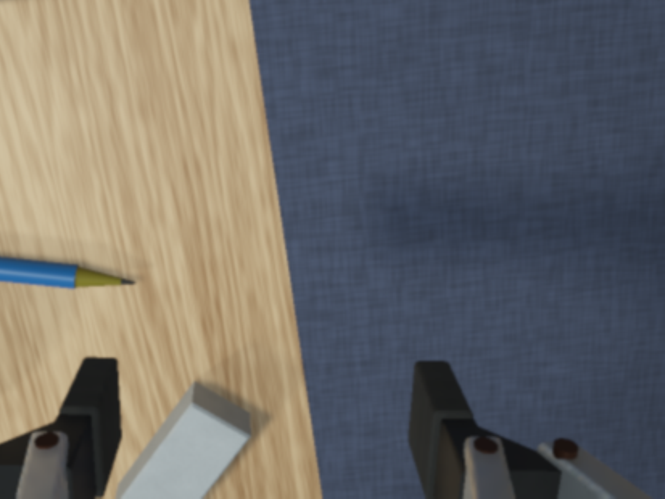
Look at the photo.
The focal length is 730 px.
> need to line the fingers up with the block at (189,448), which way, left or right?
left
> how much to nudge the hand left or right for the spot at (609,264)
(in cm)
right 15.6 centimeters
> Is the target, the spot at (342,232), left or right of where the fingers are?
right
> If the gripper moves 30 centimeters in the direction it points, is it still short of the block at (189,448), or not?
no
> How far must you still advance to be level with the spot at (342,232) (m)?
~0.152 meters
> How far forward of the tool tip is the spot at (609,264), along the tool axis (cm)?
~15.6 centimeters
